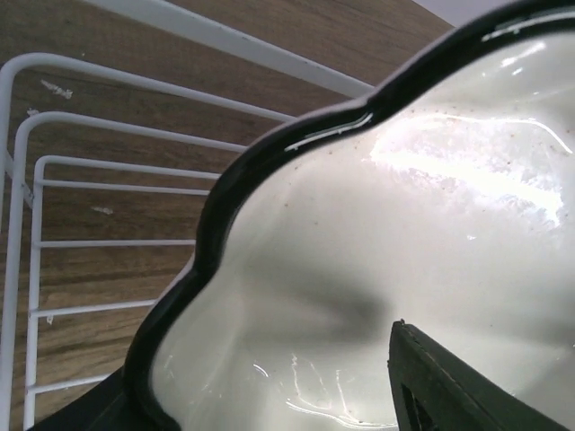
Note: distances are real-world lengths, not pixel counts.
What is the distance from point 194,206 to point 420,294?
15.6 centimetres

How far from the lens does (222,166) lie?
24.2cm

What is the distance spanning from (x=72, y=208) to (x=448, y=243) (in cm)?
17.9

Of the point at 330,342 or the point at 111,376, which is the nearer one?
the point at 111,376

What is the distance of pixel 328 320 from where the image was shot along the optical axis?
0.341 ft

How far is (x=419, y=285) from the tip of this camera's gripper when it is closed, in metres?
0.044

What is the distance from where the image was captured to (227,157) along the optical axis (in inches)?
9.70

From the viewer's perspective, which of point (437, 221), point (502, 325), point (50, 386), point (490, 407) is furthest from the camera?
point (50, 386)

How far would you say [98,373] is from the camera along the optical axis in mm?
173

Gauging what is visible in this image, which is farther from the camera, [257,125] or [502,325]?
[257,125]

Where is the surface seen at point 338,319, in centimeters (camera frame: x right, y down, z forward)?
(1.4, 3.0, 10.5)

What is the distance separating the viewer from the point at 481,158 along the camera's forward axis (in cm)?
9.7

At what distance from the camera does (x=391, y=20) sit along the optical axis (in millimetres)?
432

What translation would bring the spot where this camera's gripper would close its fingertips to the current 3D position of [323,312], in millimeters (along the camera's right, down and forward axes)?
(9, -7, 7)

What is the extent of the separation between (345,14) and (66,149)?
31.7 cm

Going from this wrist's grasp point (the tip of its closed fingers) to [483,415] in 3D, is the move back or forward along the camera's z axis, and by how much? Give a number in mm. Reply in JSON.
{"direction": "back", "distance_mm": 43}

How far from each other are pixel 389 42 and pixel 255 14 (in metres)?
0.195

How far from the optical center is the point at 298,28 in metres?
0.324

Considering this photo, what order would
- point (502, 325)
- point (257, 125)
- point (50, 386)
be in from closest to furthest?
point (502, 325)
point (50, 386)
point (257, 125)

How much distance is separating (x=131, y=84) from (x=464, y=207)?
0.204 meters

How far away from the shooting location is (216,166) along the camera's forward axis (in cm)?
23.9

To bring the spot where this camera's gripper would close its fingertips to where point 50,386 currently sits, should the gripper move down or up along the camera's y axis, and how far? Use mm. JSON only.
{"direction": "down", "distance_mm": 43}

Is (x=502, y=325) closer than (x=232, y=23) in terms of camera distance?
Yes

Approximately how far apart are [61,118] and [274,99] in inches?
6.05

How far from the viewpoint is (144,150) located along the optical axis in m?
0.212

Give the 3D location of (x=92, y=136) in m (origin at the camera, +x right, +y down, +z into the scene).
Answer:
(-0.112, -0.046, 0.196)

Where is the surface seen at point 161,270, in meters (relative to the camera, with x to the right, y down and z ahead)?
(-0.075, 0.030, 0.202)
